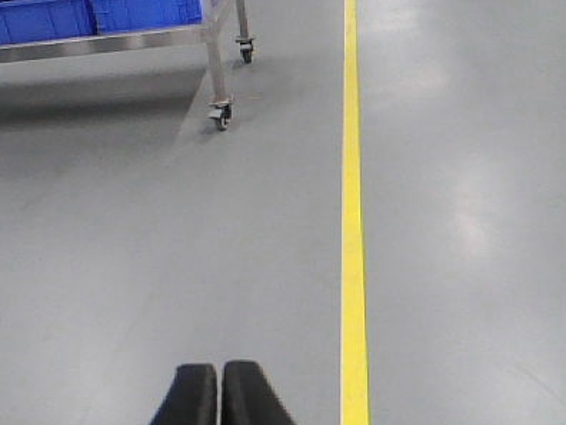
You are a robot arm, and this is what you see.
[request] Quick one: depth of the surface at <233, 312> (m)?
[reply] approximately 1.41 m
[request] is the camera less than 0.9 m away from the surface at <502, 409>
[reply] no
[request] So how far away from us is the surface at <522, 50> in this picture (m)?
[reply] approximately 3.05 m
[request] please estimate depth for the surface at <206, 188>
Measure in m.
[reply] approximately 2.33 m
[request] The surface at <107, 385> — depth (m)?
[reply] approximately 1.25 m
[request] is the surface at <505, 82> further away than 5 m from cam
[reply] no
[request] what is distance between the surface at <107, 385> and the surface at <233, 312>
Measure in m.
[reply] approximately 0.29 m
